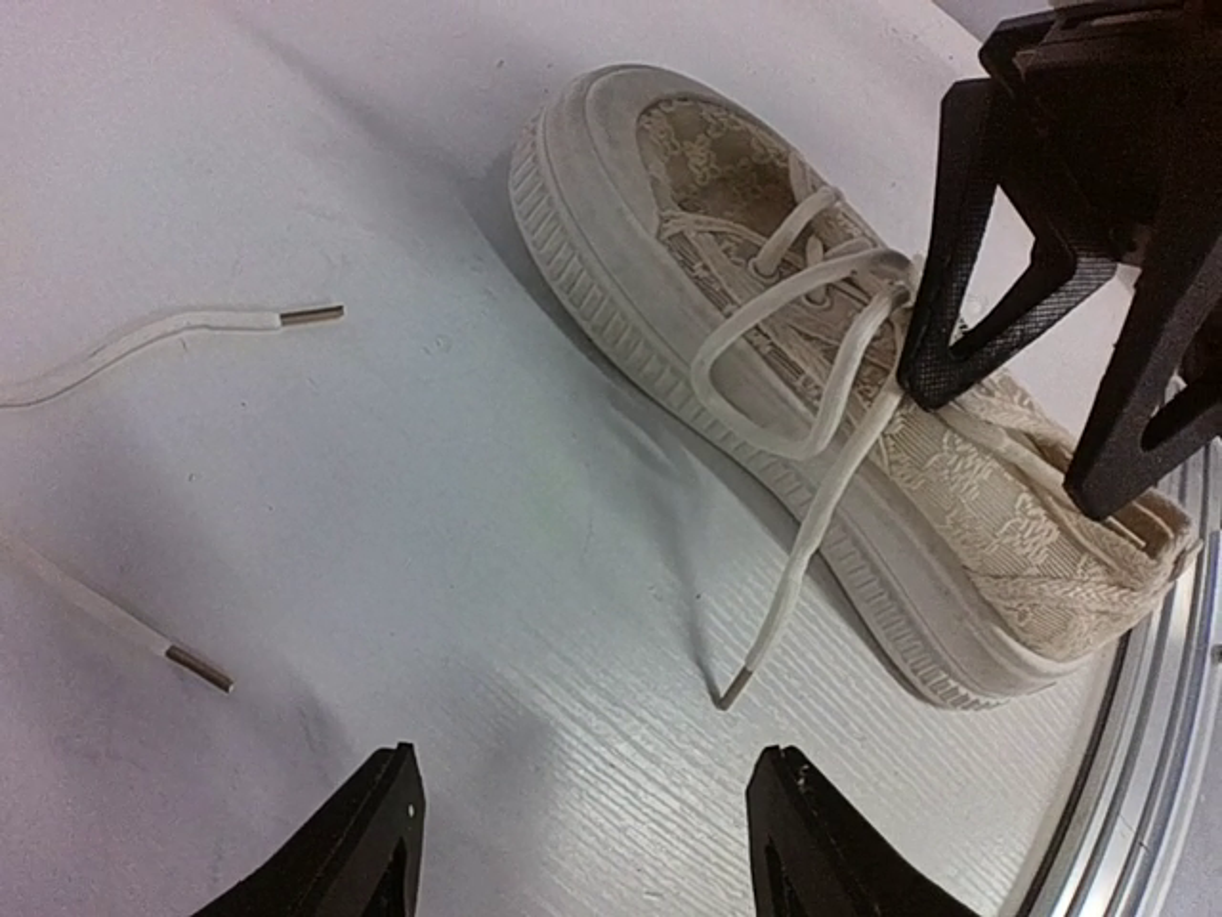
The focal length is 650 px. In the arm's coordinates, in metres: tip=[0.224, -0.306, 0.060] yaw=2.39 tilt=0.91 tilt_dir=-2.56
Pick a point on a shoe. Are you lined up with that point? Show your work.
Shoe: at (697, 249)
Going straight down, the gripper lands at: (524, 757)
Gap right in the picture ≈ 0.030 m
Gap up in the picture ≈ 0.119 m
Picture right, in the arm's axes = (cos(yaw), sin(yaw)) = (cos(2.39), sin(2.39)) = (-0.731, 0.683)
Picture up, in the arm's axes = (-sin(yaw), cos(yaw)) = (-0.683, -0.731)
Move = gap right · picture right + gap up · picture up = 0.030 · (-0.731, 0.683) + 0.119 · (-0.683, -0.731) = (-0.103, -0.066) m
New position = tip + move = (0.224, -0.306) + (-0.103, -0.066) = (0.121, -0.372) m
Length of the move = √((-0.103)² + (-0.066)²) = 0.122 m
Lined up (within 0.02 m)? 0.122 ≥ 0.02, so no
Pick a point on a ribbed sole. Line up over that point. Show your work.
Ribbed sole: at (569, 268)
Going straight down, the gripper lands at: (524, 757)
Gap right in the picture ≈ 0.003 m
Gap up in the picture ≈ 0.129 m
Picture right, in the arm's axes = (cos(yaw), sin(yaw)) = (cos(2.39), sin(2.39)) = (-0.731, 0.683)
Picture up, in the arm's axes = (-sin(yaw), cos(yaw)) = (-0.683, -0.731)
Move = gap right · picture right + gap up · picture up = 0.003 · (-0.731, 0.683) + 0.129 · (-0.683, -0.731) = (-0.090, -0.092) m
New position = tip + move = (0.224, -0.306) + (-0.090, -0.092) = (0.134, -0.398) m
Length of the move = √((-0.090)² + (-0.092)²) = 0.129 m
Already lined up (within 0.02 m)? 0.129 ≥ 0.02, so no
